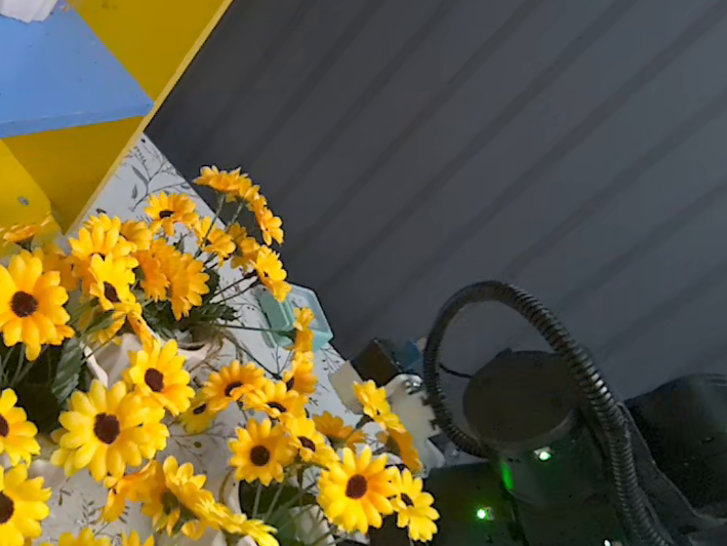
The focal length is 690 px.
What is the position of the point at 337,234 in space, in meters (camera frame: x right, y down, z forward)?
(-0.038, -0.041, 0.838)

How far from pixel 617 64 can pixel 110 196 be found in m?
0.476

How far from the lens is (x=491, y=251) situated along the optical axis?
0.802 m

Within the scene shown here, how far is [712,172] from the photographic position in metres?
0.742

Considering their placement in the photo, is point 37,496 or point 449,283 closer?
point 37,496

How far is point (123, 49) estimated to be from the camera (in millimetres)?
513

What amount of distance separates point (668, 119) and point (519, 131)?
11.6 centimetres

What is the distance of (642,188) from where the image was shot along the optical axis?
75.7 centimetres

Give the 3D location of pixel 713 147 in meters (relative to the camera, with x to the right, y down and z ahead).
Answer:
(0.282, -0.099, 0.738)

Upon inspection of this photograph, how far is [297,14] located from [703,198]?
0.418 m

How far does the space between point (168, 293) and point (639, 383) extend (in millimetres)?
550

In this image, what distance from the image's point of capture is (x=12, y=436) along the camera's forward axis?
249 mm

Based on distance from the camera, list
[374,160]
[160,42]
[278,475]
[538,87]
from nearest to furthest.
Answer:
[278,475] < [160,42] < [538,87] < [374,160]

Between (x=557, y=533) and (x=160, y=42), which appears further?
(x=160, y=42)

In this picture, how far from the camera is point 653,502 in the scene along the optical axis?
39.4 cm

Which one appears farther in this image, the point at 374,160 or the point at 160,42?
the point at 374,160

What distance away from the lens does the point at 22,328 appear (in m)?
0.263

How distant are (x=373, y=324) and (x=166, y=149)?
33.0 cm

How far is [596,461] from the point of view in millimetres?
391

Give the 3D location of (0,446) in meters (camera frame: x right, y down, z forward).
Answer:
(-0.137, 0.063, 0.235)

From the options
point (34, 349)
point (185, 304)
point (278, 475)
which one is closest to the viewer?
point (34, 349)

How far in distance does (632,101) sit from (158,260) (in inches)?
19.92

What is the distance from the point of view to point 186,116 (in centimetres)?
85.2
